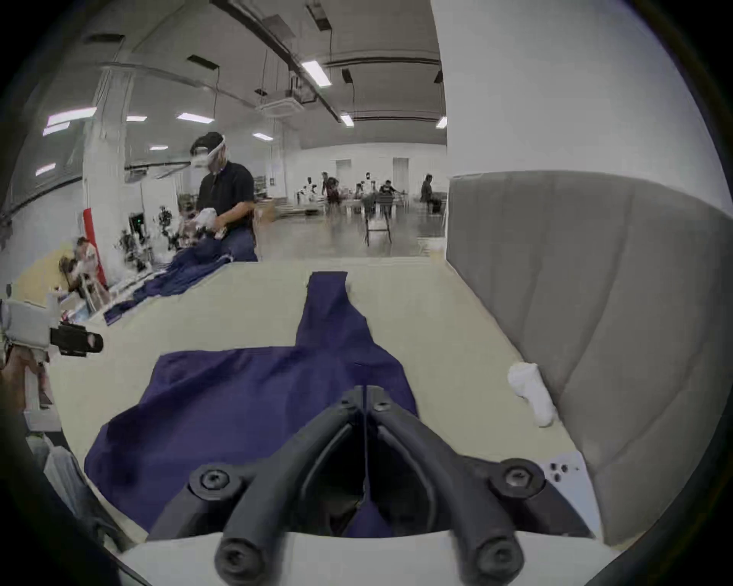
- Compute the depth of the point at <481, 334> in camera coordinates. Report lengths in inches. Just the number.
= 18.3
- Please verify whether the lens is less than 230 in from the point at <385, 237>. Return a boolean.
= true
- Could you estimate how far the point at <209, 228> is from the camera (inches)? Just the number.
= 39.0
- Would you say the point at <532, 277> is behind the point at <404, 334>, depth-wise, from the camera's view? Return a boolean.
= false
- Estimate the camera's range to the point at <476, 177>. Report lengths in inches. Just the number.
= 22.2
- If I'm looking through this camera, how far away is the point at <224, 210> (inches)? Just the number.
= 45.2
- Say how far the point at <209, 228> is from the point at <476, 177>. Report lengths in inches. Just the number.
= 51.6
